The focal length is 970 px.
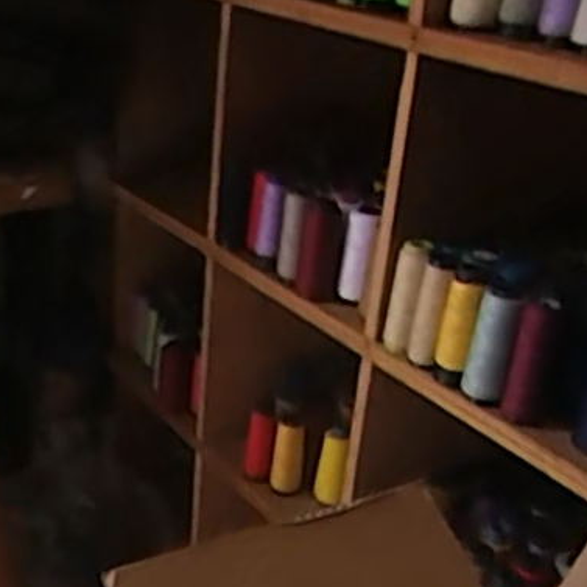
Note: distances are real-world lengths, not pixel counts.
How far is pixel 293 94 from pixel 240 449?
0.495 metres

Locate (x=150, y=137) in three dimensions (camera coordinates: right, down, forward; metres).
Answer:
(-0.205, -0.218, 1.402)

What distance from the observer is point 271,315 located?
1.319 metres

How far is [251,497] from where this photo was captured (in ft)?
4.355

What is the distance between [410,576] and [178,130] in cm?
89.5

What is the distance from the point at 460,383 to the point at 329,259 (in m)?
0.242

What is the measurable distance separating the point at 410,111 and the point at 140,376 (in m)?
0.819

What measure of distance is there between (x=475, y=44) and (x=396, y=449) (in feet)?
1.632

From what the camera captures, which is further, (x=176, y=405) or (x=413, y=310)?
(x=176, y=405)

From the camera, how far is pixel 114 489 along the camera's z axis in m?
1.622

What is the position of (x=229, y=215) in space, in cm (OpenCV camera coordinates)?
(-8.2, -9.7, 124.7)

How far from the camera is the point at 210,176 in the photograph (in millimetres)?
1269

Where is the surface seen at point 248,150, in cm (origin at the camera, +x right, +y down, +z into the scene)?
(-5.6, -17.0, 119.6)

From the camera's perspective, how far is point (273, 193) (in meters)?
1.164

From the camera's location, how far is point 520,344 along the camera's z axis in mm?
899

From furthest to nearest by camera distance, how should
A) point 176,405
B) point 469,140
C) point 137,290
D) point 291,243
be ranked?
point 137,290
point 176,405
point 291,243
point 469,140

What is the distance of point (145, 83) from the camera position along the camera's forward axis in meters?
1.398

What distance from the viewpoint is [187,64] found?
1.286m

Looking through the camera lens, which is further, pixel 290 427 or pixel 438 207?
pixel 290 427

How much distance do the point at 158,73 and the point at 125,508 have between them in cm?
71.5

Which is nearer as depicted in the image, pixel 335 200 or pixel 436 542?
pixel 436 542

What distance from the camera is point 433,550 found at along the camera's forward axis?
0.560 metres

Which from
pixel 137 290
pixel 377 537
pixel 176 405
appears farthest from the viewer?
pixel 137 290
